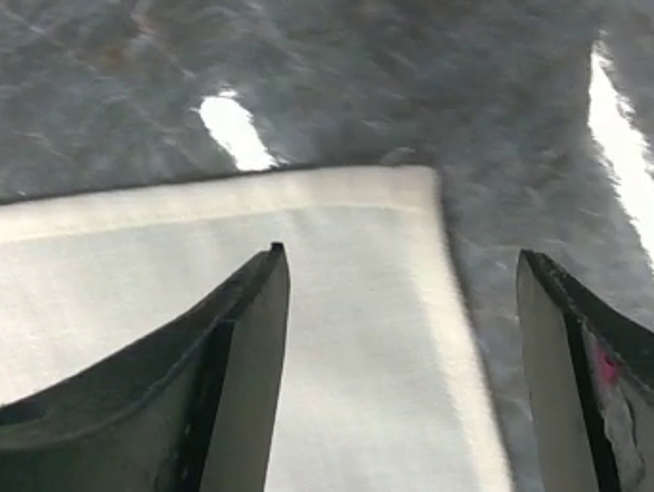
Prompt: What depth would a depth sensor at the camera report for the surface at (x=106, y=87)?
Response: 0.169 m.

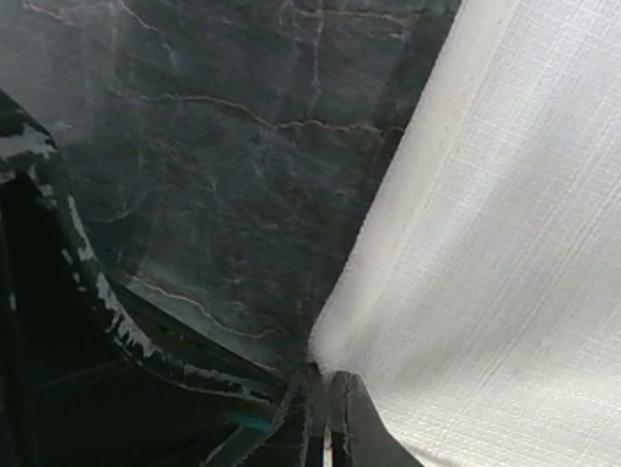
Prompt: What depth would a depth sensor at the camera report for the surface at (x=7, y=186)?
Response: 0.069 m.

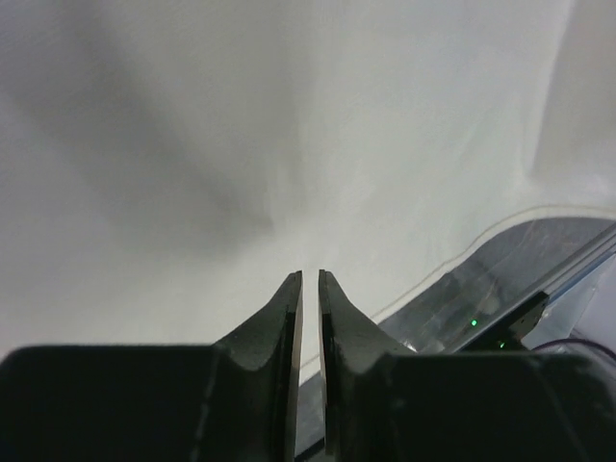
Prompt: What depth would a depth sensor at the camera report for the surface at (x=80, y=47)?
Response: 0.097 m.

